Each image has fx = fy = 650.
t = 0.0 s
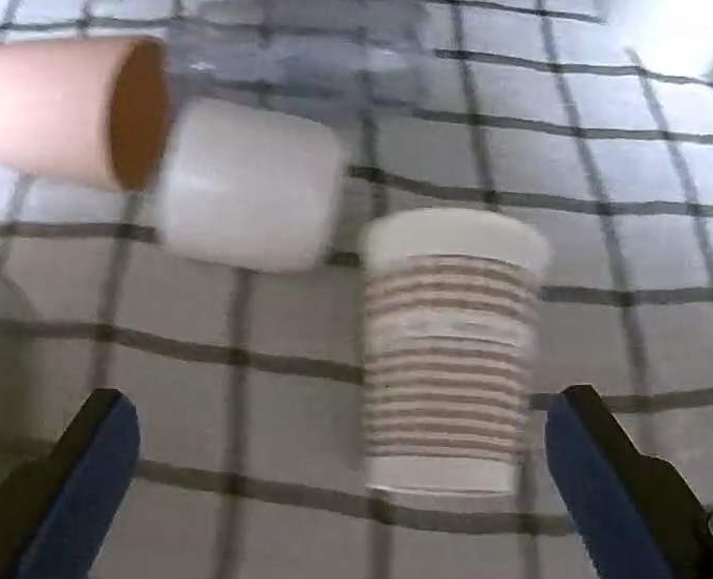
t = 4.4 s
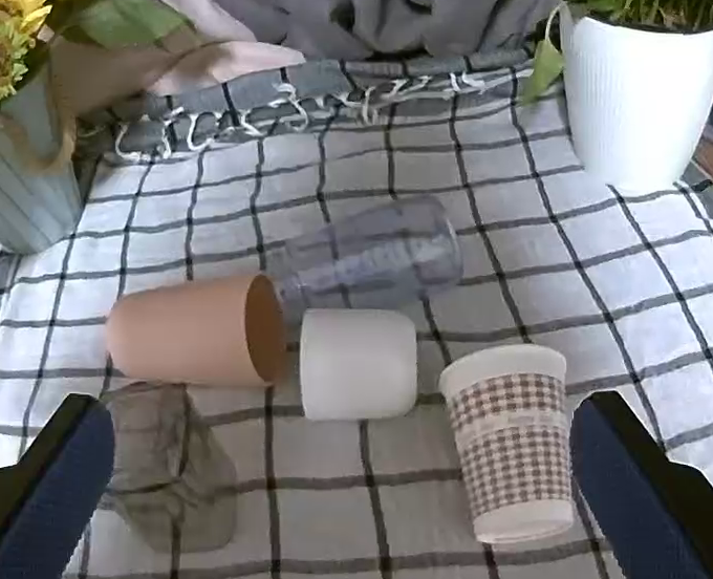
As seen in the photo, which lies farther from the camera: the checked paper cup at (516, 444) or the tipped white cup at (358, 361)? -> tipped white cup
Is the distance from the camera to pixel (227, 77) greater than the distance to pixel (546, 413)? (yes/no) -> Yes.
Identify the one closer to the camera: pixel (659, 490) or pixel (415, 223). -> pixel (659, 490)
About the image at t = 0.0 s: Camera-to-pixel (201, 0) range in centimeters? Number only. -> 37.2
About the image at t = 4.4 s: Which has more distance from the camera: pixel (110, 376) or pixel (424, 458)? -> pixel (110, 376)
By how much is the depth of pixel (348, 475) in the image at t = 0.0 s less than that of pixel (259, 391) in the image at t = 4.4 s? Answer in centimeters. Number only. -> 18.0
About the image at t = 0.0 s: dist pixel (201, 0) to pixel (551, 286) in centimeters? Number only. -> 27.5
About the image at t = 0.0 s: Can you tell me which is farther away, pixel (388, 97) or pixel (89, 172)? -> pixel (388, 97)
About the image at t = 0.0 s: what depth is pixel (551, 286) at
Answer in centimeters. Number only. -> 29.1
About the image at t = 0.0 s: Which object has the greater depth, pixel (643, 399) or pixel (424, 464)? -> pixel (643, 399)
